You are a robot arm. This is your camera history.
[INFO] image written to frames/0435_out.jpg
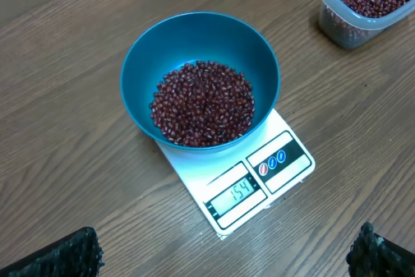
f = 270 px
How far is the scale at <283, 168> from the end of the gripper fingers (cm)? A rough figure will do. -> approximately 25 centimeters
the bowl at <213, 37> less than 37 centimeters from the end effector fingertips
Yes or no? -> yes
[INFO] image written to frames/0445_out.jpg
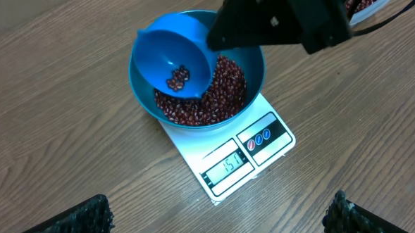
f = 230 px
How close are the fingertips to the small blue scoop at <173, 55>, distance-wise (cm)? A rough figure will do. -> approximately 19 centimeters
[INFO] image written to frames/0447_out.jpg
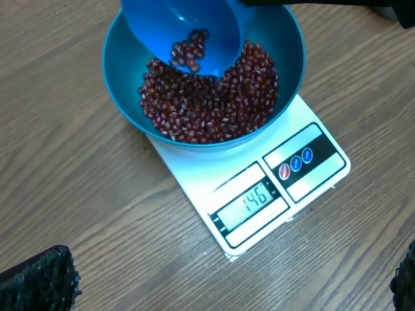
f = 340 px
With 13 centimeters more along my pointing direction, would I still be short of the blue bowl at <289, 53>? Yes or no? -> yes
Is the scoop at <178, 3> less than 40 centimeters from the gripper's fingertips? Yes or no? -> yes
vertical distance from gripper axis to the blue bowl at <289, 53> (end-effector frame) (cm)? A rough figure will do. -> 1 centimeter up
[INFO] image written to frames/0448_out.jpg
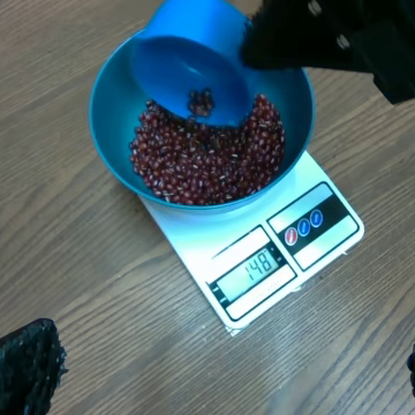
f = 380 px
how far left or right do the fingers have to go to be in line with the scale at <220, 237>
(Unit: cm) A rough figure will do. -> 2 centimeters left
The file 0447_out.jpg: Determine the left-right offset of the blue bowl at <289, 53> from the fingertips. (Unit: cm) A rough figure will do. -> 4 centimeters right
